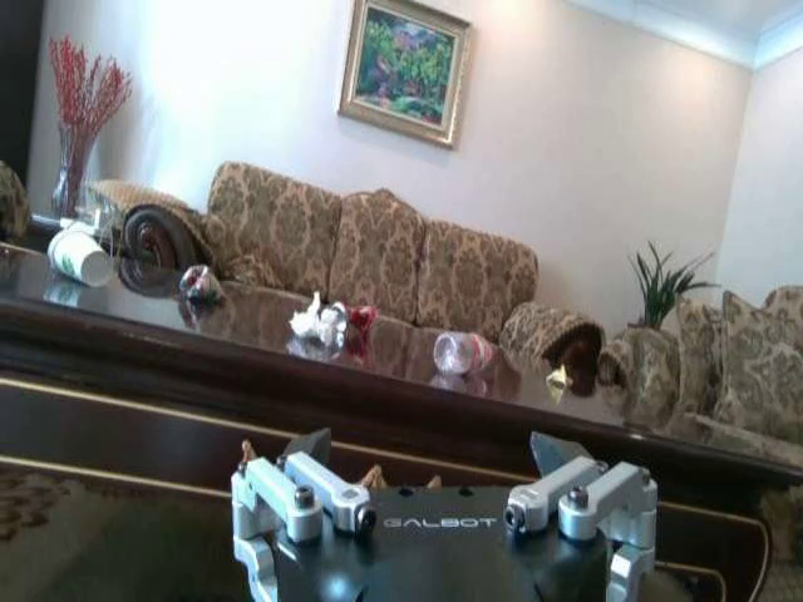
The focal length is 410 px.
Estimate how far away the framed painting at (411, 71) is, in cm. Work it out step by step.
Actual span ~ 81.9 cm
Edges: (345, 63), (465, 79)
Apparent span = sqrt((465 - 345)**2 + (79 - 63)**2) = 121 px
Depth = focal length * actual span / apparent span = 410 * 81.9 / 121 = 277.5 cm
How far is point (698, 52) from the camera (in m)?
3.052
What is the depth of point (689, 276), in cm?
266.8
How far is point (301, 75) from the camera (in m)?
2.664
